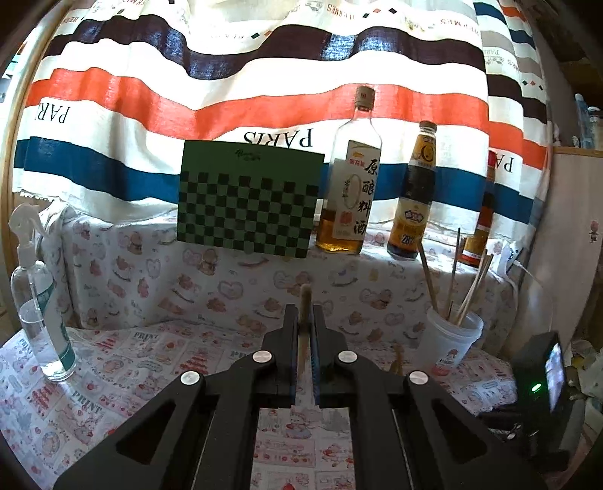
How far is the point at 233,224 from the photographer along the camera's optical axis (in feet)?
0.894

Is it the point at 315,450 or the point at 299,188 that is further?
the point at 299,188

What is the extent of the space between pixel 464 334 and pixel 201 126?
49.5 centimetres

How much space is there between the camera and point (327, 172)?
1.040 ft

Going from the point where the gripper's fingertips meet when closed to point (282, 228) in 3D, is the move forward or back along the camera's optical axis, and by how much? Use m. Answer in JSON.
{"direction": "forward", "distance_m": 0.147}

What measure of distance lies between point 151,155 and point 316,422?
422 millimetres

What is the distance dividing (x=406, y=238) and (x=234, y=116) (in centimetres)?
34.1

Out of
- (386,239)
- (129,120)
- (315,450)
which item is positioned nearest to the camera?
(315,450)

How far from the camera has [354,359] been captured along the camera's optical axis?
0.074m

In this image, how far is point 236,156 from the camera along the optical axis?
244 mm

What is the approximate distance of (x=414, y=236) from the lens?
1.153ft

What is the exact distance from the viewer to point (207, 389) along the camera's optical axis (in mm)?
61

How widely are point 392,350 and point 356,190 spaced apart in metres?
0.270

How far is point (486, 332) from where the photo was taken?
0.364 meters

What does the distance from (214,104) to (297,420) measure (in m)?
0.441

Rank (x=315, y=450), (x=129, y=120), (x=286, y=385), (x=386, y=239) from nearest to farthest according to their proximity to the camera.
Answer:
(x=286, y=385) < (x=315, y=450) < (x=129, y=120) < (x=386, y=239)

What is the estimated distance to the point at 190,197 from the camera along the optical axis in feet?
0.842

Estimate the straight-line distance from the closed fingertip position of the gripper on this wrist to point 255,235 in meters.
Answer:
0.167

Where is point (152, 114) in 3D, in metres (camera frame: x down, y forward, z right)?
(-0.217, 0.262, -0.231)

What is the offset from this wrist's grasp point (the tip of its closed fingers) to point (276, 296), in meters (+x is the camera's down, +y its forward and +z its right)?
(0.027, 0.190, -0.032)

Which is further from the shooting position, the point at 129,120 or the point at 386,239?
the point at 386,239

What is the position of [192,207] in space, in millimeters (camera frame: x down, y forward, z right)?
(-55, 261, -132)

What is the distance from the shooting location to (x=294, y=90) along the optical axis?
12.11 inches

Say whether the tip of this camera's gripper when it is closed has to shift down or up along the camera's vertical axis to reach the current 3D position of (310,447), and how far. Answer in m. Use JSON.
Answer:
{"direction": "down", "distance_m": 0.160}

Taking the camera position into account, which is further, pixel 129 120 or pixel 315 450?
pixel 129 120

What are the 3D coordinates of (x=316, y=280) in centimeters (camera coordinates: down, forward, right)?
(4.0, 32.1, 2.3)

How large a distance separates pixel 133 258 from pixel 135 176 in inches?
5.07
